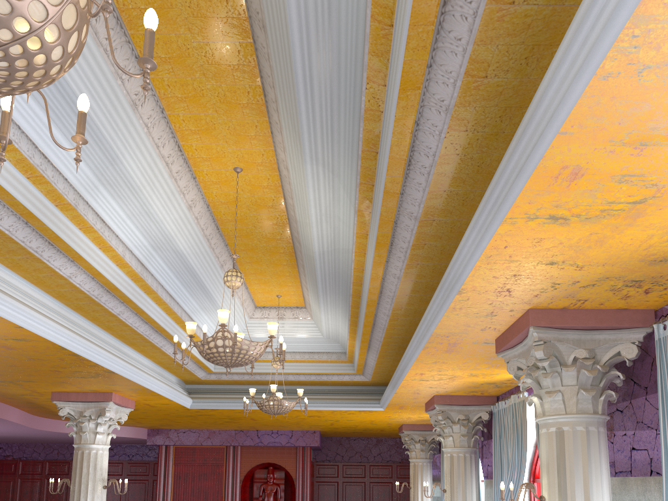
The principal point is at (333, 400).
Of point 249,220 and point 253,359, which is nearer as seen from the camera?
point 253,359

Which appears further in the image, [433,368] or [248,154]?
[433,368]

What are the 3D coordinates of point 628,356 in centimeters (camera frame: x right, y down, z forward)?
(252, -38, 477)

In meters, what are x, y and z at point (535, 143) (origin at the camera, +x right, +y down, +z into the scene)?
(0.90, -1.15, 2.50)

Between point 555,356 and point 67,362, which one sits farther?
point 67,362

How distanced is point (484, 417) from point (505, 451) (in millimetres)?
1023

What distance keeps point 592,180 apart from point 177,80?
340 cm

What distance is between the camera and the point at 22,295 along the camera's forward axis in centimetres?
558

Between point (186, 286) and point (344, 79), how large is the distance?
4598 millimetres

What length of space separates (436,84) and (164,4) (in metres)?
2.11

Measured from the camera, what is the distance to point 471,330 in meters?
5.41

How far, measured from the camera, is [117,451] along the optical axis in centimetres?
1843

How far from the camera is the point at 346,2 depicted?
3058mm

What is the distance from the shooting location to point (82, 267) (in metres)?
5.66

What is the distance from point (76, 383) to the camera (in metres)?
8.68

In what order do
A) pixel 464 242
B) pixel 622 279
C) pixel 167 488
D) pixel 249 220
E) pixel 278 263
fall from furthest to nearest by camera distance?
pixel 167 488 → pixel 278 263 → pixel 249 220 → pixel 622 279 → pixel 464 242

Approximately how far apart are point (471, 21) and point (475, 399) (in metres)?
7.35

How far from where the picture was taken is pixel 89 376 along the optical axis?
26.4 ft

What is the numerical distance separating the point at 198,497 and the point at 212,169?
12043mm

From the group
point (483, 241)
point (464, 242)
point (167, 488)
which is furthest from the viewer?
point (167, 488)

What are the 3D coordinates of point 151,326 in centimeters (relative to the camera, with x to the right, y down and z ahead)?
(-254, -103, 776)

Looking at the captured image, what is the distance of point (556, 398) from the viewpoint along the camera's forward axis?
4.91m

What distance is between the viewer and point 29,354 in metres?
6.66
